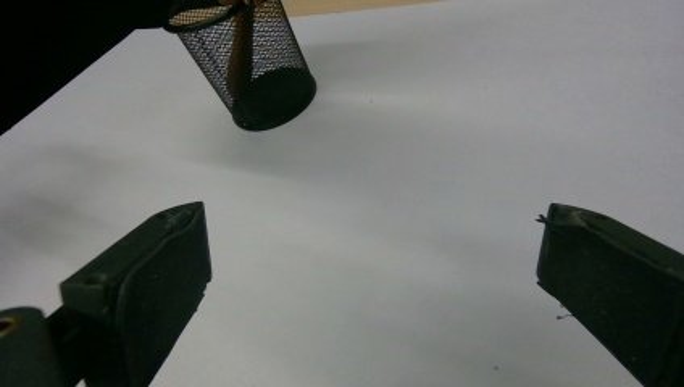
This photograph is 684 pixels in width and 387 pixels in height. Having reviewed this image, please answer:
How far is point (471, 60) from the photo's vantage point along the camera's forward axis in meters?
0.27

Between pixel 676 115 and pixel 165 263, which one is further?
pixel 676 115

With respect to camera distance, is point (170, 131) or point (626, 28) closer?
point (626, 28)

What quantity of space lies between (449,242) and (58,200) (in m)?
0.35

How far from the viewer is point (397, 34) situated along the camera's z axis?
0.33 metres

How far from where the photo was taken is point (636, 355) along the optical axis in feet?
0.22

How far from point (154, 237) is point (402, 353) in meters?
0.13

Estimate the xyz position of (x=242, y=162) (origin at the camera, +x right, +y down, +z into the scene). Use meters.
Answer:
(-0.079, -0.025, 0.282)

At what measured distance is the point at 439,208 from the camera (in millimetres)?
201

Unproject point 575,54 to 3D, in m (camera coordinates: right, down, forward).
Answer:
(0.164, -0.098, 0.245)

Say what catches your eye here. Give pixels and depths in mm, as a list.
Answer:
- cup (250, 68): 259 mm

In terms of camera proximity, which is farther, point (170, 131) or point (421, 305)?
point (170, 131)

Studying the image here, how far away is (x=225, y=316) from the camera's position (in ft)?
0.65

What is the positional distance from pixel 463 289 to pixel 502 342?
0.092ft

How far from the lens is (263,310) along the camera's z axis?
0.20m

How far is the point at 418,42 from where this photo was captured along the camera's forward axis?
0.31 metres

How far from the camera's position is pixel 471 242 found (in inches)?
7.20

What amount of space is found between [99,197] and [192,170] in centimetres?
9.6
